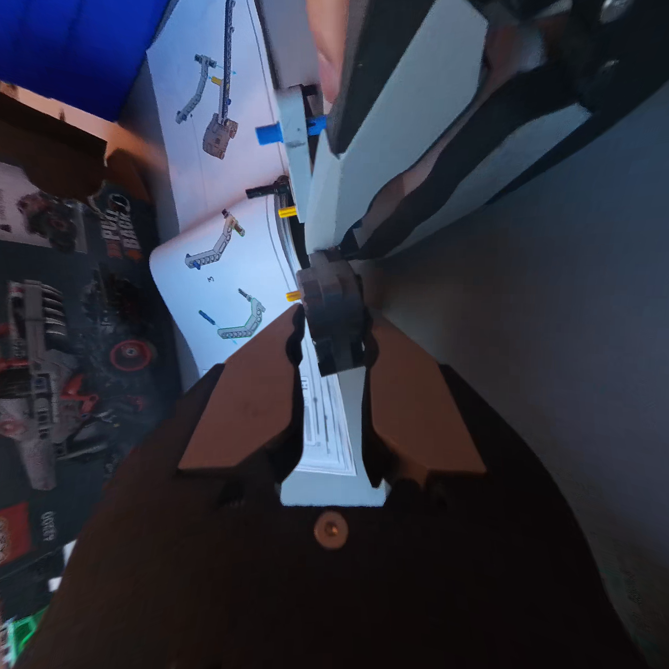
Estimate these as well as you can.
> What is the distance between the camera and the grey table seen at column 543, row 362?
123 millimeters
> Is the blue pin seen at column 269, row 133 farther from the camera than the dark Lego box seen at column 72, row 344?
no
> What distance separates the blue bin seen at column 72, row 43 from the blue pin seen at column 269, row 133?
267 millimeters
